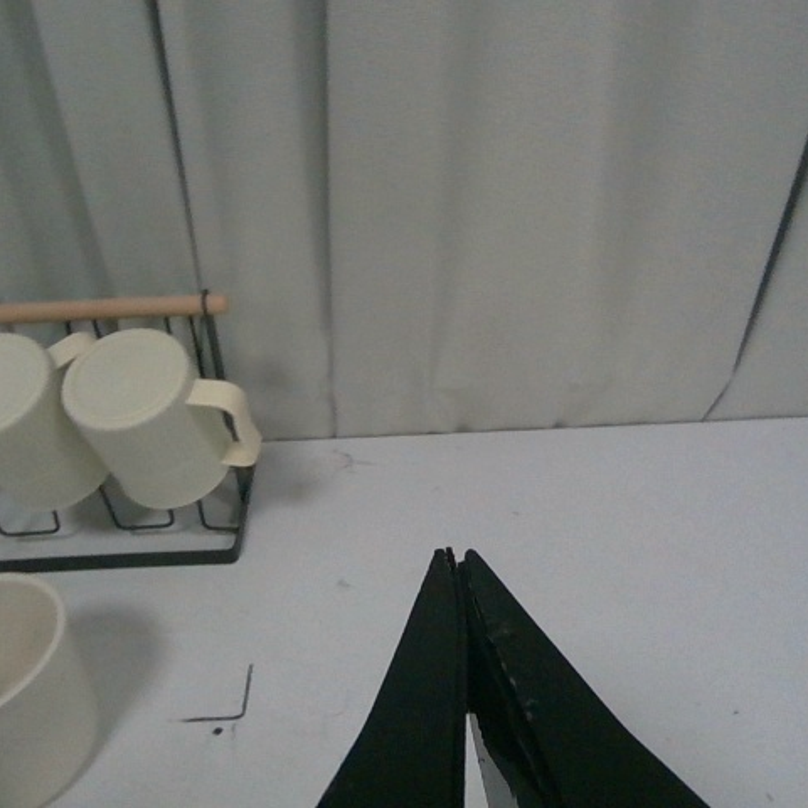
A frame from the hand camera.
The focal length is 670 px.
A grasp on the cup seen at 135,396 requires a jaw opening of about 77 millimeters.
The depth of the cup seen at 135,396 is 379 millimeters.
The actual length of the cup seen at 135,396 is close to 116 millimeters.
